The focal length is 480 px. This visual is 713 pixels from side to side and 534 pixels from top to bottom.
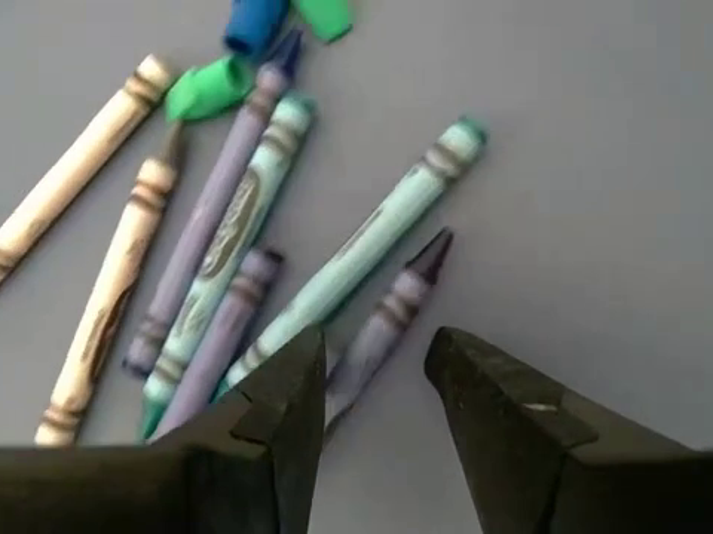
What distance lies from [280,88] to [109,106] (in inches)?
1.77

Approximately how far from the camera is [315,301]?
0.108 metres

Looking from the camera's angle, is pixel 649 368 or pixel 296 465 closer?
pixel 296 465

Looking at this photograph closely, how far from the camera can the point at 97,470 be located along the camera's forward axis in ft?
0.116

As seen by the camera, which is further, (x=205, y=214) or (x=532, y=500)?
(x=205, y=214)

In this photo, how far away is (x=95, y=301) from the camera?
11.8 centimetres

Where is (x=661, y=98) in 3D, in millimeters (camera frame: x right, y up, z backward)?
(64, 35, -102)

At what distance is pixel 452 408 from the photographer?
10.4 cm

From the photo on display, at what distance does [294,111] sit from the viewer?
0.110 meters

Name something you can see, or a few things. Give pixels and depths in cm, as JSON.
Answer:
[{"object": "purple crayon", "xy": [383, 321], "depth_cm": 10.5}]

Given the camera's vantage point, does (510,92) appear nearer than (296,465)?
No

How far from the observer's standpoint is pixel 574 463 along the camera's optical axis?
60mm

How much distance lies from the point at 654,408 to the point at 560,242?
39 mm

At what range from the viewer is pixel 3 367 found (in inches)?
5.13

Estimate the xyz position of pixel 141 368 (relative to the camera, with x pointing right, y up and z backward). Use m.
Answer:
(-0.052, -0.025, -0.115)

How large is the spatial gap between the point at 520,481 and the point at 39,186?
13.0 centimetres

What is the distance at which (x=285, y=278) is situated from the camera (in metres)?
0.115

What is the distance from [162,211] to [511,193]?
3.33 inches
